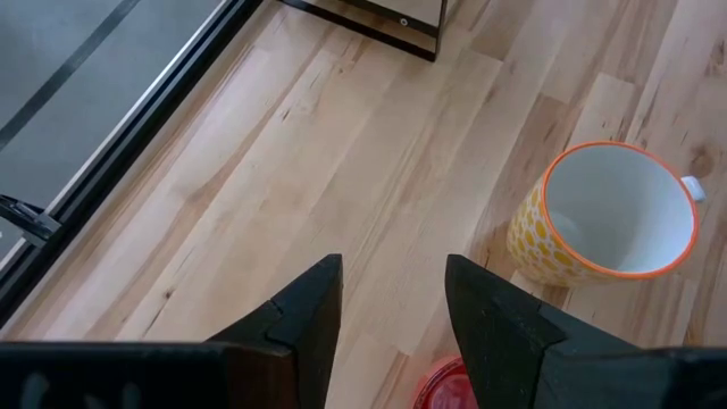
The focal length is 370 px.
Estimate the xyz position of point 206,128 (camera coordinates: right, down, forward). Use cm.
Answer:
(-16.0, -7.9, 36.8)

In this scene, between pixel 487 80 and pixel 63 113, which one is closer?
pixel 487 80

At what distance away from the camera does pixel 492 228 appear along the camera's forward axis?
31.8cm

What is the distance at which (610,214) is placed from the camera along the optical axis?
266mm

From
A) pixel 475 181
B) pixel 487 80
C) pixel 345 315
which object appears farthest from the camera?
pixel 487 80

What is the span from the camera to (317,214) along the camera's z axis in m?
0.332

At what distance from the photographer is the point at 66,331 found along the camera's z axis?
1.017 feet

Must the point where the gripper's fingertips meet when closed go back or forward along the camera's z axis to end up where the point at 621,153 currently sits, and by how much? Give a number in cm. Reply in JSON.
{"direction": "forward", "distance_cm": 11.6}

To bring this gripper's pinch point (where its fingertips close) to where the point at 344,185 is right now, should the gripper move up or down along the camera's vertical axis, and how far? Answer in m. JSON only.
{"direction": "up", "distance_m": 0.039}

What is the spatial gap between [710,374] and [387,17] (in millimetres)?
377

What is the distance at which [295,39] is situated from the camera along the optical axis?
0.399 meters

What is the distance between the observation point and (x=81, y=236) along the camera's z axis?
0.337m

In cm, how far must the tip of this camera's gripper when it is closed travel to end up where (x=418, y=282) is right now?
20.4

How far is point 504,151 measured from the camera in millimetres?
341

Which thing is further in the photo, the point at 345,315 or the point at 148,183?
the point at 148,183

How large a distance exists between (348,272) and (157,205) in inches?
7.58

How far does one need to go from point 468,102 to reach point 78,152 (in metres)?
1.547

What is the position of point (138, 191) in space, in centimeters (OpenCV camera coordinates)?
(-21.8, -1.6, 34.9)

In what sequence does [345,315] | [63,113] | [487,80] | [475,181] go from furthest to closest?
[63,113] → [487,80] → [475,181] → [345,315]

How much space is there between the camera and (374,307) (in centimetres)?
30.2

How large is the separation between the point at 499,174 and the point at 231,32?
321 mm

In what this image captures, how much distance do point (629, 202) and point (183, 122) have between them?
0.394 metres

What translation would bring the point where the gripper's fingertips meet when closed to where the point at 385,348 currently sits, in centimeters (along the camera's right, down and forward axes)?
(0.5, 9.2, 18.2)

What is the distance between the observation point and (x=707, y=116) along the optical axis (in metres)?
0.341

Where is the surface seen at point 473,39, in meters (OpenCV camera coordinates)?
(0.113, -0.178, 0.386)

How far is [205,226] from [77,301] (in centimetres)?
12.5

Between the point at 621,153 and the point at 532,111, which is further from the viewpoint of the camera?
the point at 532,111
